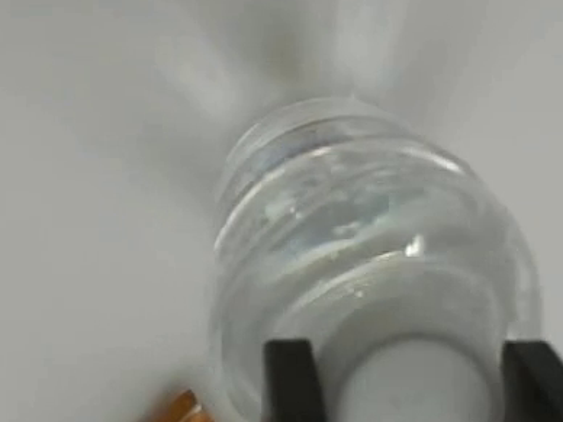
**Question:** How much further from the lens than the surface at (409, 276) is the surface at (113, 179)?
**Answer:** 0.17 m.

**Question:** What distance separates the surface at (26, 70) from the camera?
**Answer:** 0.34 m.

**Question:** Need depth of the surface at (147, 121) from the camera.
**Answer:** 0.34 m.

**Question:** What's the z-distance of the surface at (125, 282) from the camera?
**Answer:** 0.35 m.

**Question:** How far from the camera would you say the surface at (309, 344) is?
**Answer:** 0.16 m.

